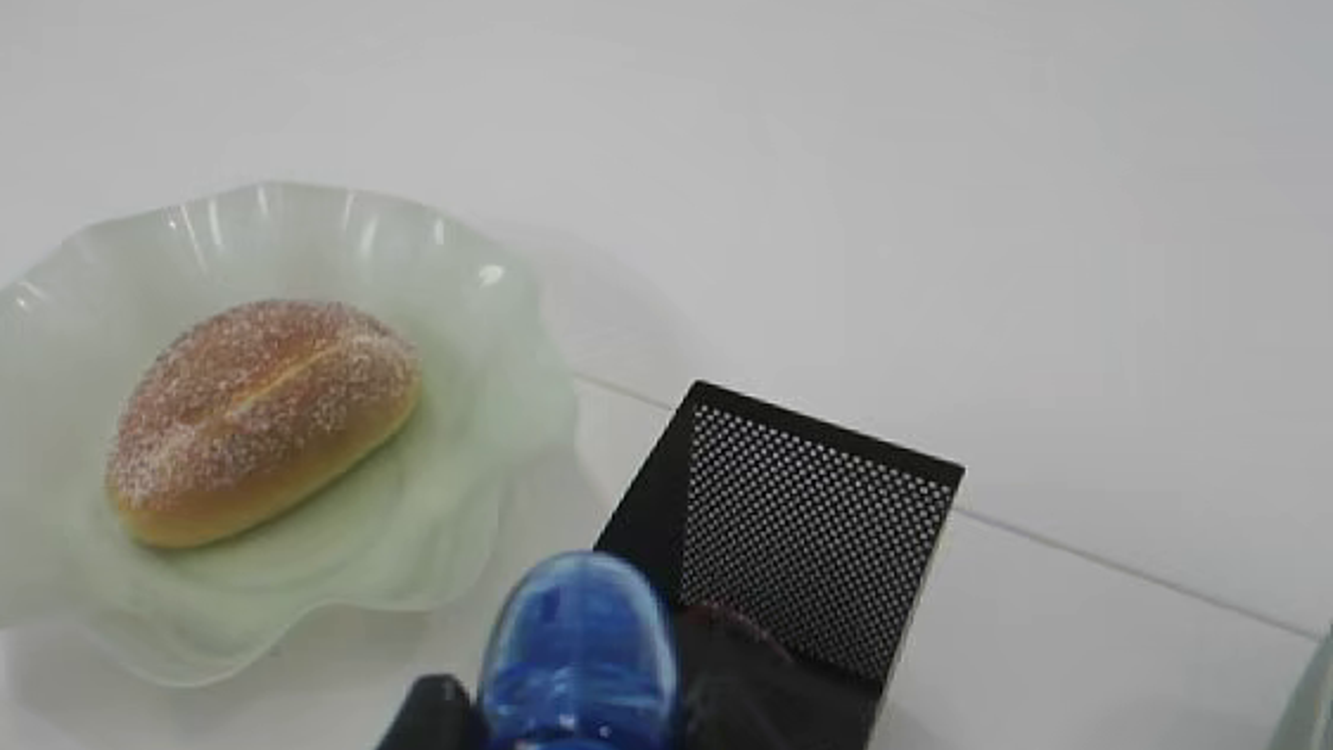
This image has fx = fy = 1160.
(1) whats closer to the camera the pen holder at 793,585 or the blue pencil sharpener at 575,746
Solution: blue pencil sharpener
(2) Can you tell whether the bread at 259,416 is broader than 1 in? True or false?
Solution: true
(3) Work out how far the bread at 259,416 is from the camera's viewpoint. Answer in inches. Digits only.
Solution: 14.8
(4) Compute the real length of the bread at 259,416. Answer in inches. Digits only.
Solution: 4.3
